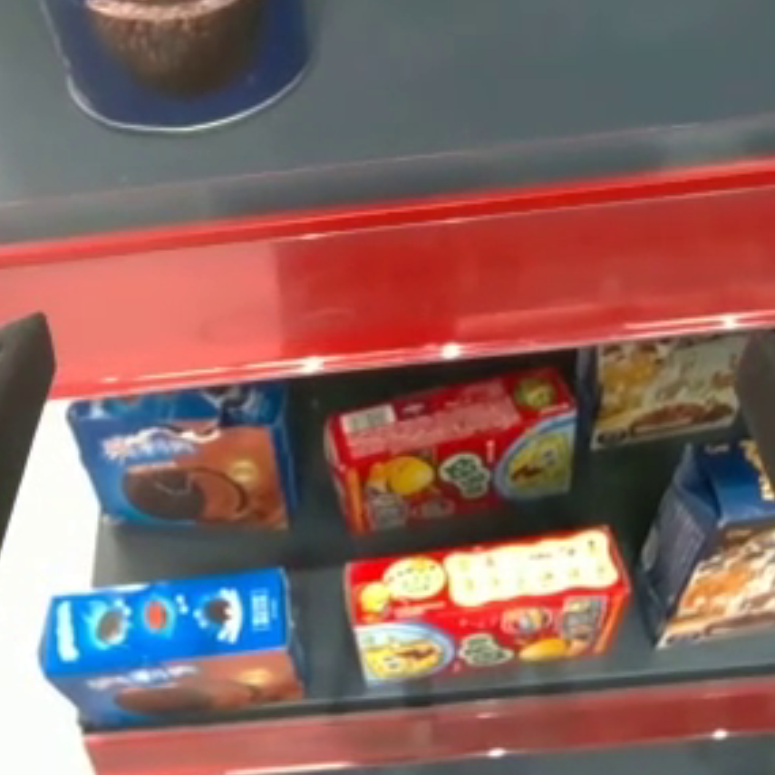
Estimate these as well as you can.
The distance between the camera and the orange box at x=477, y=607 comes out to 0.48m.
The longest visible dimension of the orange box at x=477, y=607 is 0.15m.
